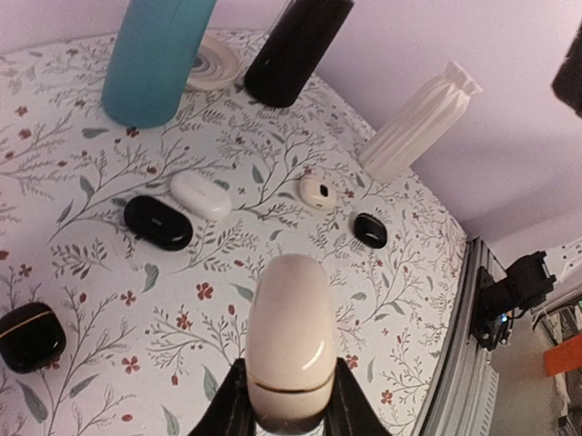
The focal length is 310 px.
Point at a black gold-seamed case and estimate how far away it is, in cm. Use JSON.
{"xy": [30, 336], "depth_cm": 14.8}
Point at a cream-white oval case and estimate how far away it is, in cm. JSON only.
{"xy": [291, 336], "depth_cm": 6.4}
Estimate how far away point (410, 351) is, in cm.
34.4
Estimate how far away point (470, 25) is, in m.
0.482
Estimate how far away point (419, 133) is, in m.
0.445
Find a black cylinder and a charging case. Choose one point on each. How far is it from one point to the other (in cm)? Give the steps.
Black cylinder: at (296, 51), depth ≈ 41.3 cm
Charging case: at (316, 192), depth ≈ 38.6 cm
Offset across the image ≈ 21.3 cm
Depth offset = 41.3 - 38.6 = 2.7 cm
Straight-line distance = √(offset across the image² + depth offset²) = √(21.3² + 2.7²) = 21.5 cm
